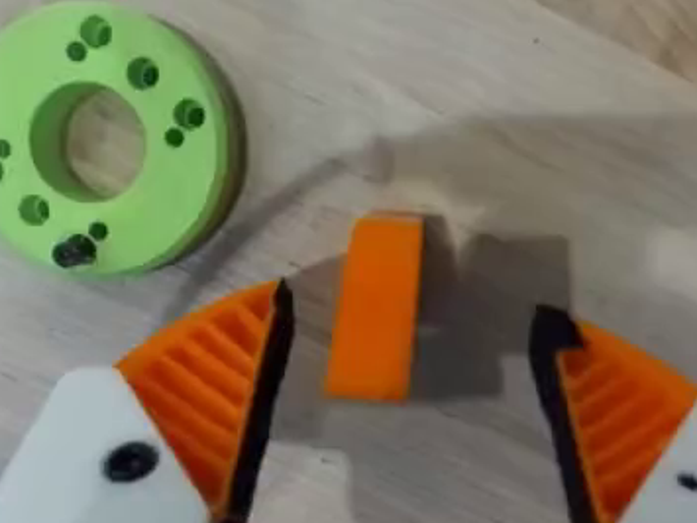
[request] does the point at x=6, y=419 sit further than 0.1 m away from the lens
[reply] yep
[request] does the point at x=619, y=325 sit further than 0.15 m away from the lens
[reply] yep
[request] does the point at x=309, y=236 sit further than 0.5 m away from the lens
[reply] nope
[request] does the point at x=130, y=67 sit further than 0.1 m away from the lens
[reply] yep
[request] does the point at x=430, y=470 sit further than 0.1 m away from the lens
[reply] yep
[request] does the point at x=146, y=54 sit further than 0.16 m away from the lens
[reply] yep
